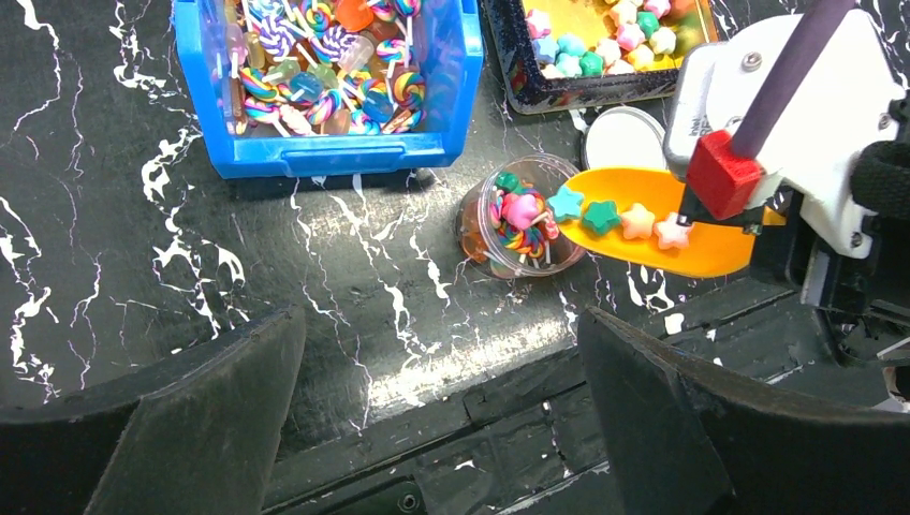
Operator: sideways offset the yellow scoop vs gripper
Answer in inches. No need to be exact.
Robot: 6 inches to the right
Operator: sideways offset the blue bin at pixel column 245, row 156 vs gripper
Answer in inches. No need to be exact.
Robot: 5 inches to the left
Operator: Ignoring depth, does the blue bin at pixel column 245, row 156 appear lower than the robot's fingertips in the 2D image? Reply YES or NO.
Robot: NO
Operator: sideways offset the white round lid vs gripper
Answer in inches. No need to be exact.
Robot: 6 inches to the right
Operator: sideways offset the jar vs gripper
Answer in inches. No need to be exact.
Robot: 3 inches to the right
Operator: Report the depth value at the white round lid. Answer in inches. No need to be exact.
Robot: 16 inches
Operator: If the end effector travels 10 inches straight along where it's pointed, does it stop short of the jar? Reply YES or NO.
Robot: NO
